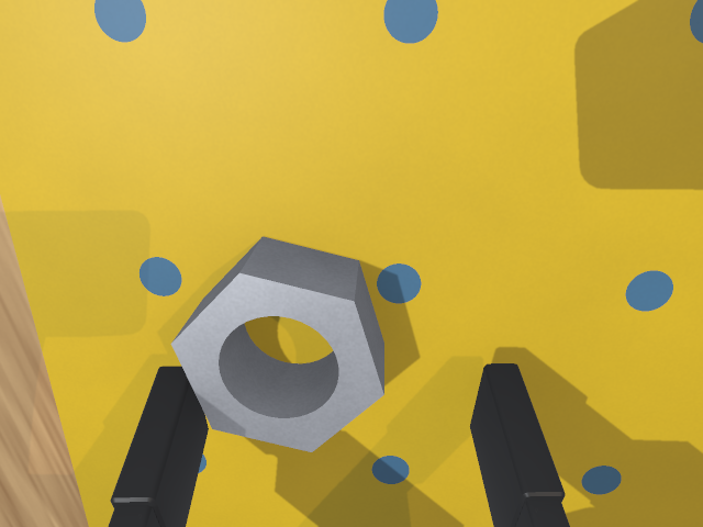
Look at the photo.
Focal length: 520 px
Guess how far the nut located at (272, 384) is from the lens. 4.7 inches
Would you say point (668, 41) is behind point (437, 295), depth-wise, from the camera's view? No
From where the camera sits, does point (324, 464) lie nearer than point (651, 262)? No
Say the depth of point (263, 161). 4.3 inches
